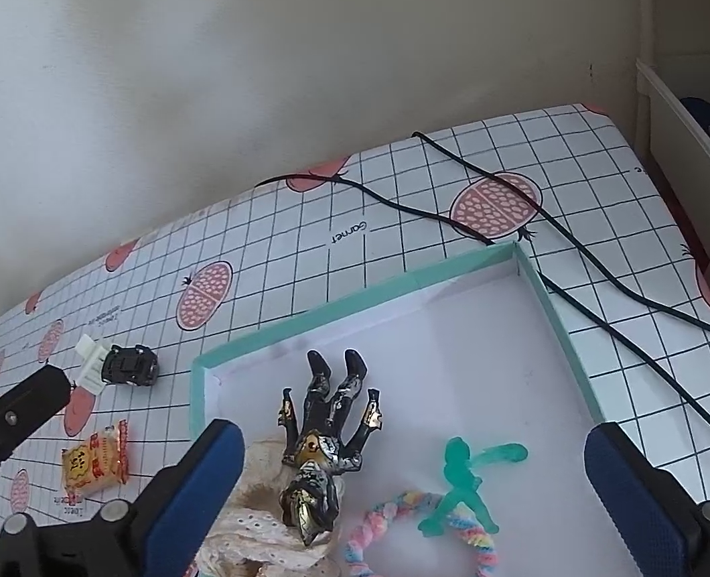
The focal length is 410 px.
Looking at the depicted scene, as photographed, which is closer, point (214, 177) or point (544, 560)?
point (544, 560)

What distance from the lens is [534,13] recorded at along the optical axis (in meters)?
0.308

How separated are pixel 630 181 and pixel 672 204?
0.580 ft

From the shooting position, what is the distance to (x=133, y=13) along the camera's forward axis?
12.24 inches

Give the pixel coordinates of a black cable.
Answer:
[617,283]

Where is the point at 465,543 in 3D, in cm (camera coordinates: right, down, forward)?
(5.2, 12.7, 17.2)

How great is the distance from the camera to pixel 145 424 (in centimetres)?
30.6

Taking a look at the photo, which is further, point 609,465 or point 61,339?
point 61,339

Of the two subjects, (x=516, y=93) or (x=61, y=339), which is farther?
(x=61, y=339)

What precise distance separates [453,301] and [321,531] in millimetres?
155

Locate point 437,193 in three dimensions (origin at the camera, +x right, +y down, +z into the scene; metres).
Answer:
(0.063, -0.075, 0.312)

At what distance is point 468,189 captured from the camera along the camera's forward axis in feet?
0.992

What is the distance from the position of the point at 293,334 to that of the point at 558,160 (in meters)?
0.238

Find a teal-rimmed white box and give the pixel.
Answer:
(350, 306)

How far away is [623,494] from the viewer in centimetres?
7.1

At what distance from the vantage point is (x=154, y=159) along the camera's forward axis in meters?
0.470

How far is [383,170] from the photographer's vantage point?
0.351 metres

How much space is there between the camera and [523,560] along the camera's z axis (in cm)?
15.6

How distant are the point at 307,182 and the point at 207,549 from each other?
0.317 meters

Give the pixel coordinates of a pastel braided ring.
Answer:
(424, 554)
